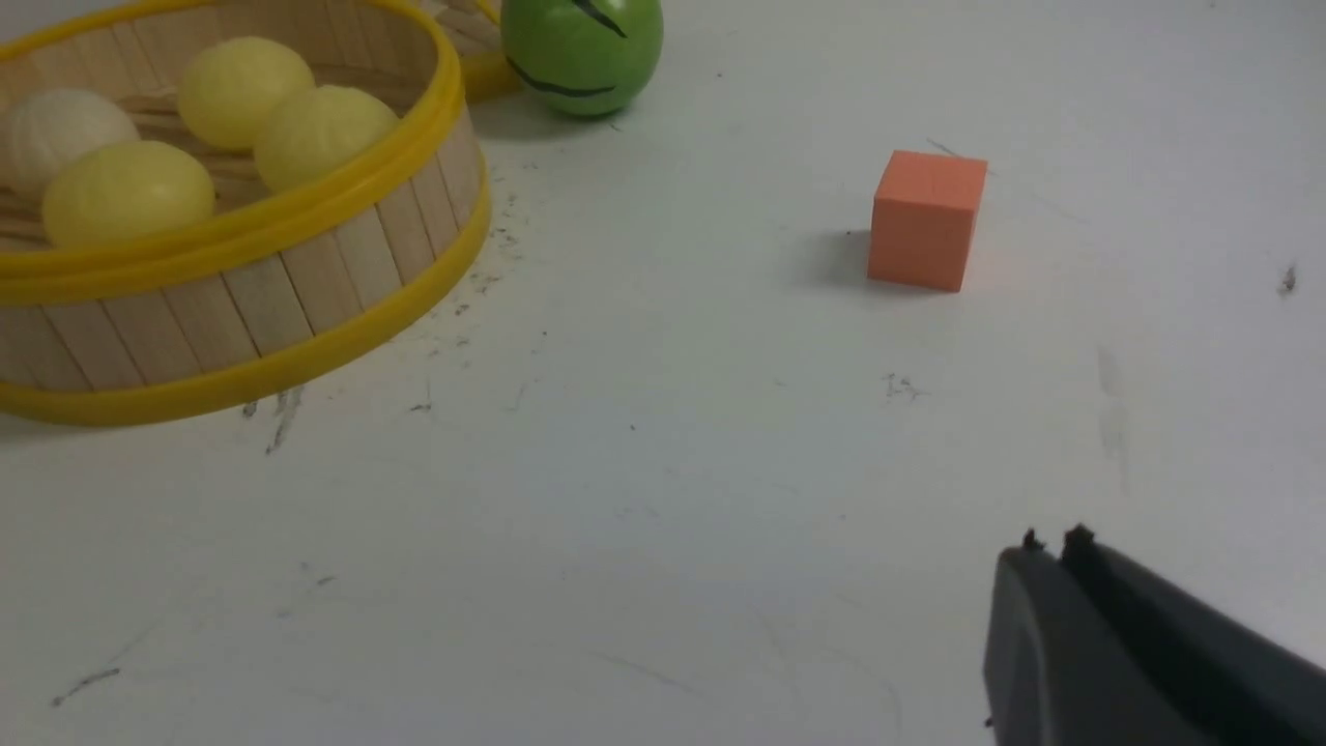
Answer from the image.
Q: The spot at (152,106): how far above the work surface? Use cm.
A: 2.9 cm.
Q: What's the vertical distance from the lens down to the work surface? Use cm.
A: 21.3 cm.
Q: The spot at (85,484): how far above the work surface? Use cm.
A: 0.0 cm.
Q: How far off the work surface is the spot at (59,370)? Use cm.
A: 2.5 cm.
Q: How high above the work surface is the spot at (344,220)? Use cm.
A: 5.2 cm.
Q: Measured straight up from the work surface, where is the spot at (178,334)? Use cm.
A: 3.3 cm.
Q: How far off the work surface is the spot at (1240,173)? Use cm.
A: 0.0 cm.
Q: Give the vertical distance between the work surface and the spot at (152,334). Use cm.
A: 3.5 cm.
